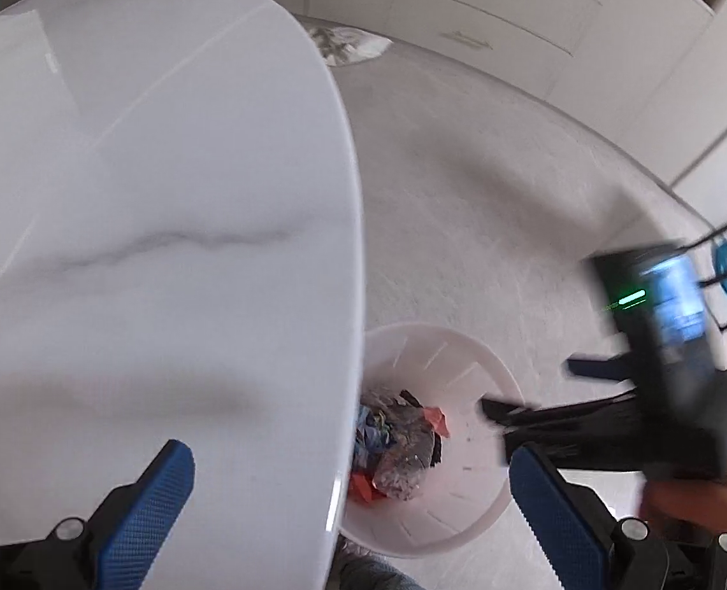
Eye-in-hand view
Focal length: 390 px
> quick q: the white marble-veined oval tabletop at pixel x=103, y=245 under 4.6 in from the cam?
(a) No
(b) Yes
a
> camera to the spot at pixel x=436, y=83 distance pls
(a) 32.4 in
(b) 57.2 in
b
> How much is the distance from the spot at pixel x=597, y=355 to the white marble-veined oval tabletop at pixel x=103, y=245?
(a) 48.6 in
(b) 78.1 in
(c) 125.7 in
a
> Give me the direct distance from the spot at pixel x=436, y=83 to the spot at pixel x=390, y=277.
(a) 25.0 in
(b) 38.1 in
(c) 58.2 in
b
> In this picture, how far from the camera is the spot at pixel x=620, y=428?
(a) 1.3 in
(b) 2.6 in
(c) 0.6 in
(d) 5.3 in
d
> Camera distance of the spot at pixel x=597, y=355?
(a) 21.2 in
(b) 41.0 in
b
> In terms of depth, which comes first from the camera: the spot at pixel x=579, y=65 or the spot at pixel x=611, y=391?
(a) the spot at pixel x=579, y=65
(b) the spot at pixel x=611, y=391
b
